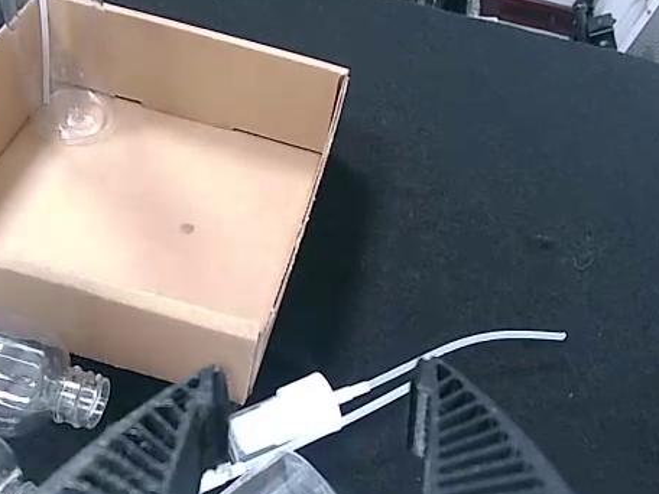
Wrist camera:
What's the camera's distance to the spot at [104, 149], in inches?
12.0 in.

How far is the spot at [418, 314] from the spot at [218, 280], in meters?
0.086 m.

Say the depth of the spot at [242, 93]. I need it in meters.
0.308 m.

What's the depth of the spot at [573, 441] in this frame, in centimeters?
26.0 cm.

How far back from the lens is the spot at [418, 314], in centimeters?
28.2 cm.

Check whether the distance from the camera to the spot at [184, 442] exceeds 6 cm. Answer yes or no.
Yes.

